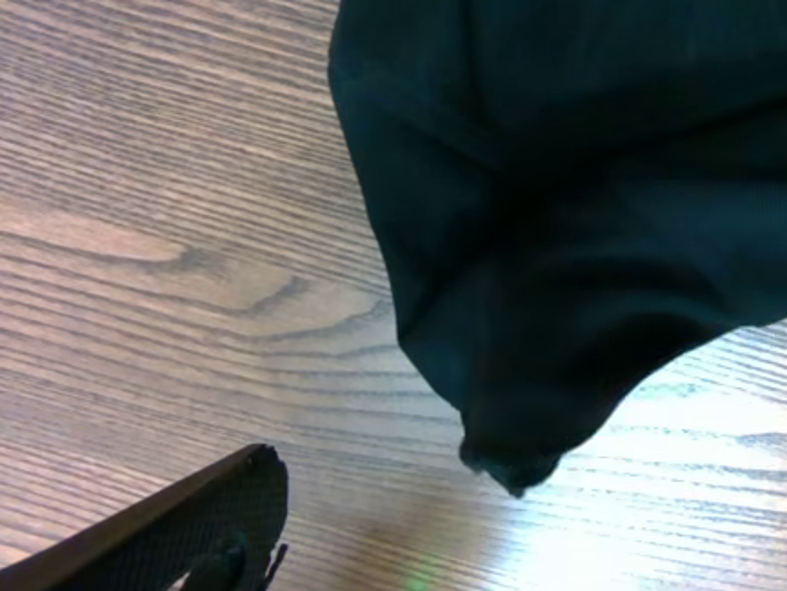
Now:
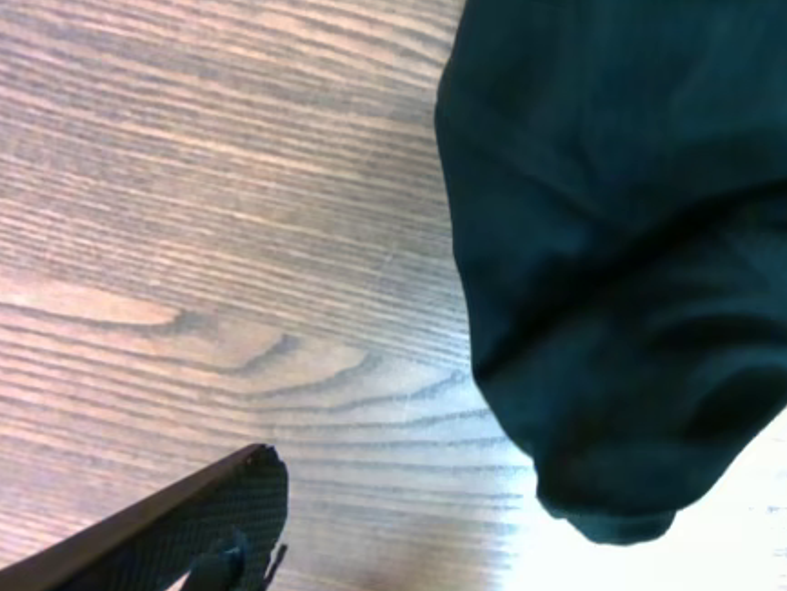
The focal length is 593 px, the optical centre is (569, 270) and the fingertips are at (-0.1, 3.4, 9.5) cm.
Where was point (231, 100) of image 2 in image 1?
[244, 24]
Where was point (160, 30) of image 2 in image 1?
out of view
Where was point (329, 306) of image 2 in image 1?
[341, 248]
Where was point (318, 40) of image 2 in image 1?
out of view
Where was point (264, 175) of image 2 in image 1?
[277, 107]
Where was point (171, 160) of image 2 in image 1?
[178, 87]
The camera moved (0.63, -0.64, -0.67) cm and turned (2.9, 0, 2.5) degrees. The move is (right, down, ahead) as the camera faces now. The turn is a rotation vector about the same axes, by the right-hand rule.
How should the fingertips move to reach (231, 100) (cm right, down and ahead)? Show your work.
In image 1: (244, 24)
Lens distortion: small
Corrected for the turn = (244, 24) rotated by (-2.9, 0, -2.5) degrees = (241, 72)
Shift in y = 72 - 100 = -28 px
Pixels from centre = 72 - 270 = -198 px
Depth = (focal length · move down - pixels from centre · move ahead) / shift = (593 · (-0.64) - (-198) · (-0.67)) / (-28) = (-379.52 - 132.66) / (-28) = -512.18 / (-28) = 18.3 cm
Right of the camera ≈ -10.6 cm
Down from the camera ≈ -5.3 cm
Offset = (right, down, depth) - fingertips = (-10.6, -5.3, 18.3) - (-0.1, 3.4, 9.5) = (-10.5, -8.7, 8.8) cm
Would the fingertips close on that exact spot? no
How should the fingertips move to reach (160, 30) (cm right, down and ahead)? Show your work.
In image 1: out of view, so can't triangulate
Depth ≈ 17.2 cm
Right of the camera ≈ -12.0 cm
Down from the camera ≈ -7.1 cm
Offset = (right, down, depth) - fingertips = (-12.0, -7.1, 17.2) - (-0.1, 3.4, 9.5) = (-11.9, -10.5, 7.7) cm
Would the fingertips close on that exact spot? no
